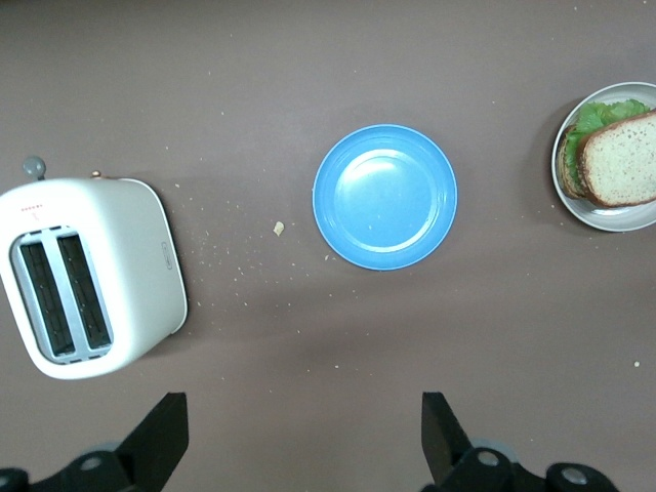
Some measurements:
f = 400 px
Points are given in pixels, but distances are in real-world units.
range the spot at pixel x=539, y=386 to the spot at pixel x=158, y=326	559 millimetres.
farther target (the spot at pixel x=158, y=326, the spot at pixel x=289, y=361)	The spot at pixel x=289, y=361.
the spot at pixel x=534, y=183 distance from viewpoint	566 millimetres.
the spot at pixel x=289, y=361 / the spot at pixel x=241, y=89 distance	401 millimetres.
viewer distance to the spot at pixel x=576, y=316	589 millimetres.
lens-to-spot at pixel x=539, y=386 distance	604 millimetres.
